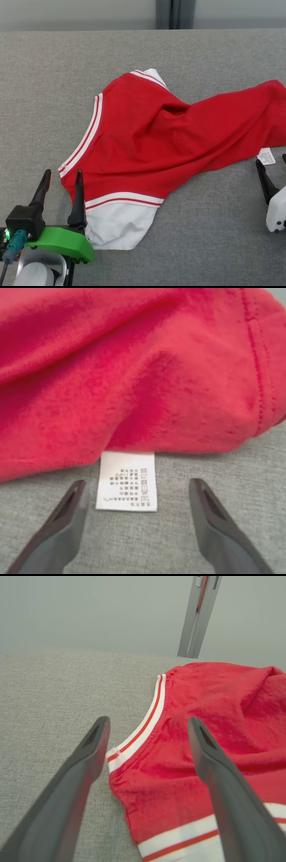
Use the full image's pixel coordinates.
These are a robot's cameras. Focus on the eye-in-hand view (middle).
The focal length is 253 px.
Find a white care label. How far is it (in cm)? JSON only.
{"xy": [126, 481], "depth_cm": 11.5}
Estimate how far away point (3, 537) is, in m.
0.104
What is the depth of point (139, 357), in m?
0.104
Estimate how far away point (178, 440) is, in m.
0.113
